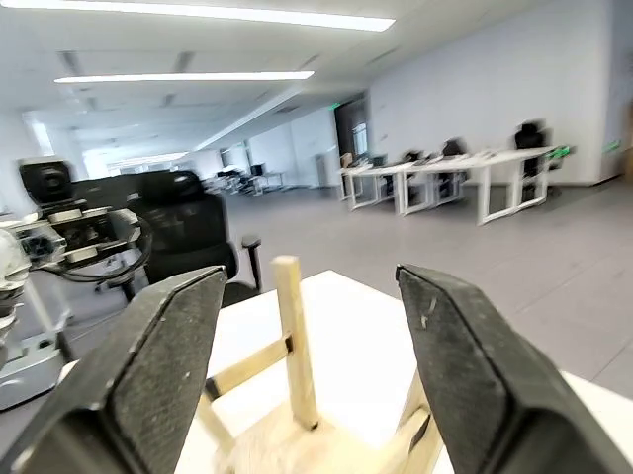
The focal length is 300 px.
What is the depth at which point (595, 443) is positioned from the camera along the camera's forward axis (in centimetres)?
4.8

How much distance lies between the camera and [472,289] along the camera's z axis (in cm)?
6.9

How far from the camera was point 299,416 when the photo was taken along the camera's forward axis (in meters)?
0.32

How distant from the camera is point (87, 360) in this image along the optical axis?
0.06m

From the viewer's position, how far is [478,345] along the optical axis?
2.26 inches

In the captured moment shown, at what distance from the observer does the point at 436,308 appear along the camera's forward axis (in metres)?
0.07

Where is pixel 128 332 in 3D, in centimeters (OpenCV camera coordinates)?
(-3.6, 1.5, 5.9)

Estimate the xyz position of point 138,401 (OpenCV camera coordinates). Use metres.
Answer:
(-0.034, 0.028, 0.058)

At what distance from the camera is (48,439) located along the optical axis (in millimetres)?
48

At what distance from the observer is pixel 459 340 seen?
62 millimetres

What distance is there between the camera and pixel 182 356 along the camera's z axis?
0.233ft

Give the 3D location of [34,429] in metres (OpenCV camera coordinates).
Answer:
(-0.045, 0.028, 0.048)
